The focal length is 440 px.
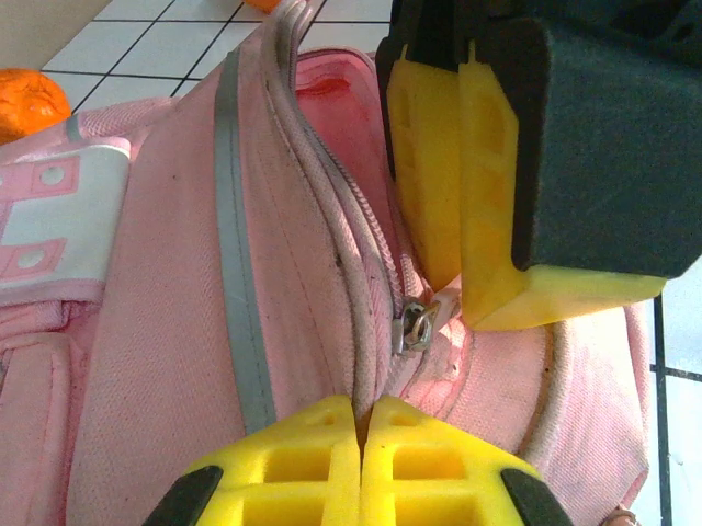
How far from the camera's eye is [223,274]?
0.131m

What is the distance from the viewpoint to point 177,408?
126 mm

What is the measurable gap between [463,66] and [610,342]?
0.092m

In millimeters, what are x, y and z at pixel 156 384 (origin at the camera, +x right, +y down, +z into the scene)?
(-59, 36, 131)

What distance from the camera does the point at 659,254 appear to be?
0.253 feet

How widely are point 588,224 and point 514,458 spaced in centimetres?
4.0

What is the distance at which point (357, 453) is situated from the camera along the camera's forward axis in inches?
2.72

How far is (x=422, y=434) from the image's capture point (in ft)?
0.245

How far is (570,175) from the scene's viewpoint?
6.6 cm

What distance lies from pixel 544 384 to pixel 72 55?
1.949 ft

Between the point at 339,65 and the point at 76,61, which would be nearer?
the point at 339,65

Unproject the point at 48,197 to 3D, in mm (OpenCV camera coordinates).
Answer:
(-156, -35, 223)

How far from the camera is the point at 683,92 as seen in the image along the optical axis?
2.46 inches

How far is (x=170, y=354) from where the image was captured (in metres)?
0.134

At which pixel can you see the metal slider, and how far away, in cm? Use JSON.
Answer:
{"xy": [415, 326], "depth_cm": 9.8}

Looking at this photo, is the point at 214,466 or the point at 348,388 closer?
the point at 214,466

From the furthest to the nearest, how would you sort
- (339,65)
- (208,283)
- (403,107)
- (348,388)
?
(339,65) → (208,283) → (403,107) → (348,388)

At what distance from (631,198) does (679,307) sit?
0.206 meters
